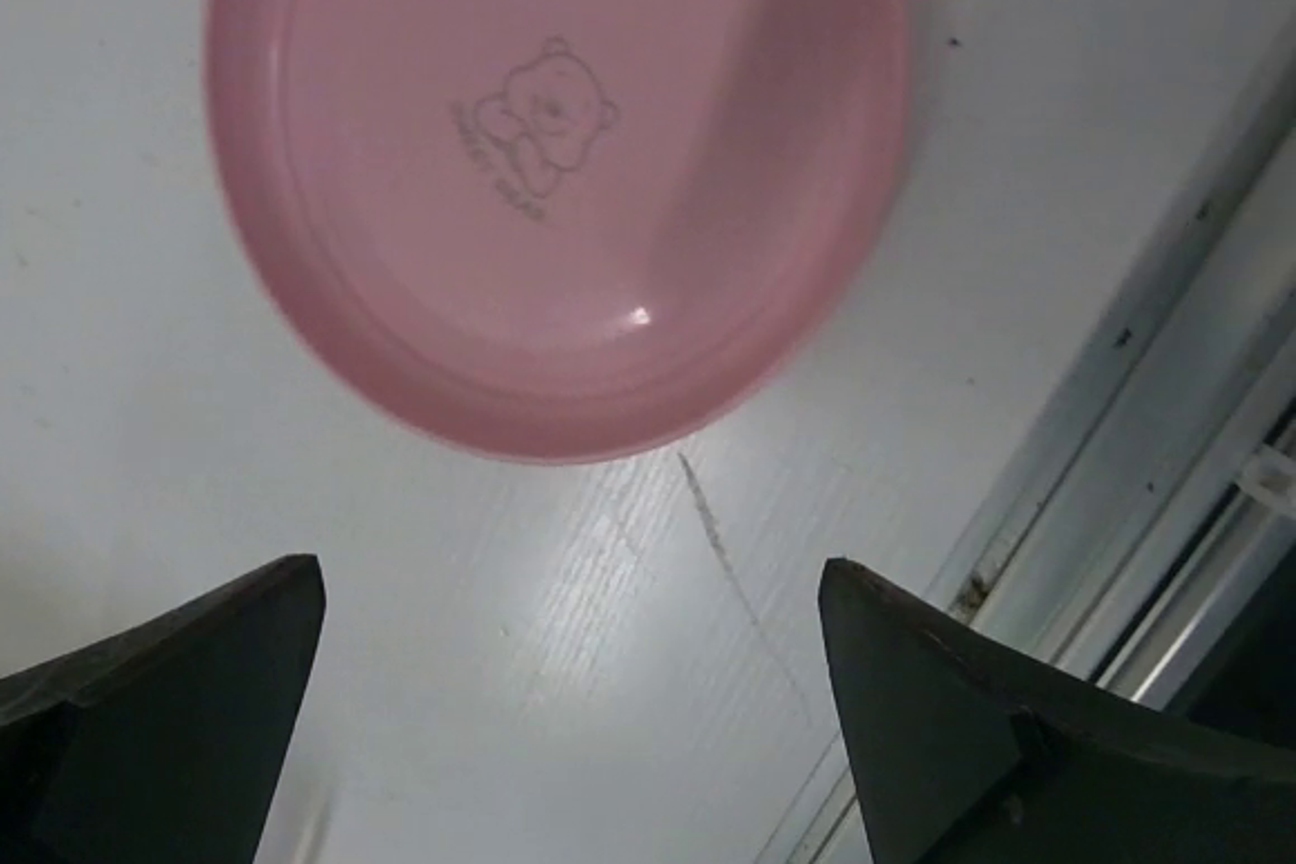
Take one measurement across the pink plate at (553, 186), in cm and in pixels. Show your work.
Physical size ~ 19.4 cm
Opposite edges: (229, 200), (885, 200)
Size in the image = 885 - 229 = 656 px
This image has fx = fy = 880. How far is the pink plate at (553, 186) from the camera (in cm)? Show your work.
Distance = focal length * physical size / size in the image = 880 * 19.4 / 656 = 26.0 cm
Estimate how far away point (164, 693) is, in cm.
9.8
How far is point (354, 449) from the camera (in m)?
0.310
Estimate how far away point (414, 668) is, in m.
0.333
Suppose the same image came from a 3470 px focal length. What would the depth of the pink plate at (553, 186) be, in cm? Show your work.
Distance = focal length * physical size / size in the image = 3470 * 19.4 / 656 = 102.6 cm
